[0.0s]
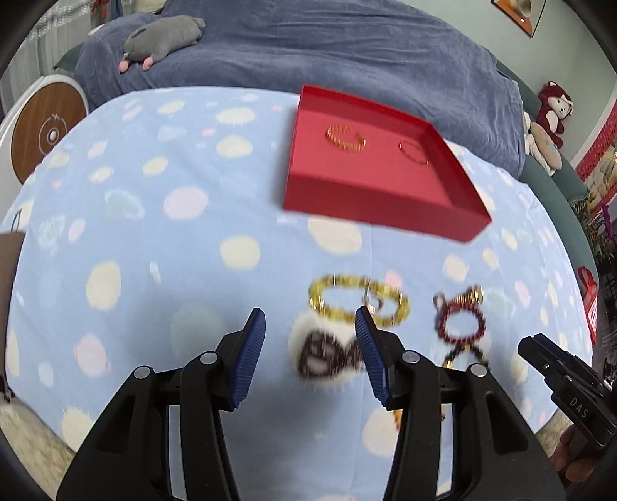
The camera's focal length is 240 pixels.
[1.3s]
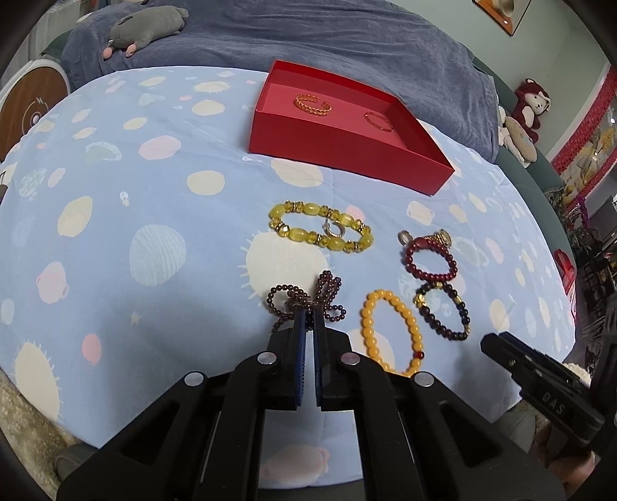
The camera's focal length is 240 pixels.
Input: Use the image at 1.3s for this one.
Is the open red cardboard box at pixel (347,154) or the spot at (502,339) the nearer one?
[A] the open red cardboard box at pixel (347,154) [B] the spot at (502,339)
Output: B
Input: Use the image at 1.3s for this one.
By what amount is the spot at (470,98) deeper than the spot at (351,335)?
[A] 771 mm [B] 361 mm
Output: A
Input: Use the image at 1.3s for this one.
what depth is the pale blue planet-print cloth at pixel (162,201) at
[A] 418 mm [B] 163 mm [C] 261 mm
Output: B
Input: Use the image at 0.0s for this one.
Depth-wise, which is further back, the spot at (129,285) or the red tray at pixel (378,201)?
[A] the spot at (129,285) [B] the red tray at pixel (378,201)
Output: B
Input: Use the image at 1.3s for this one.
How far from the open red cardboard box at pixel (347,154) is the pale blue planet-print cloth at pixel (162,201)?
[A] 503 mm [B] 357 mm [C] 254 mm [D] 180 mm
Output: D
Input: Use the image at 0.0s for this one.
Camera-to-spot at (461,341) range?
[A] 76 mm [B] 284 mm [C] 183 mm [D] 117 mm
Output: C
